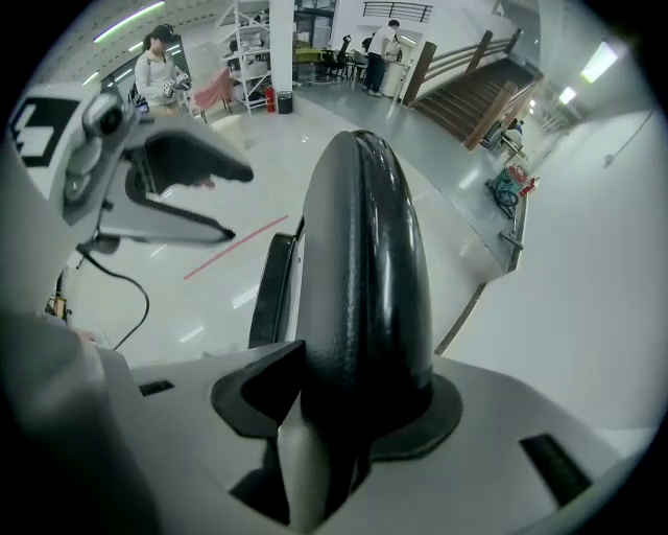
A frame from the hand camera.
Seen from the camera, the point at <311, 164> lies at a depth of 139 cm.
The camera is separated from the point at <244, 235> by 105 cm.
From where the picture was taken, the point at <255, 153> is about 139 cm away.
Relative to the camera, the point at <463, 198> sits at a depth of 114 cm.
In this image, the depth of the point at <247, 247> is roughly 102 cm.
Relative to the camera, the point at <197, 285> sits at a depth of 88 cm.
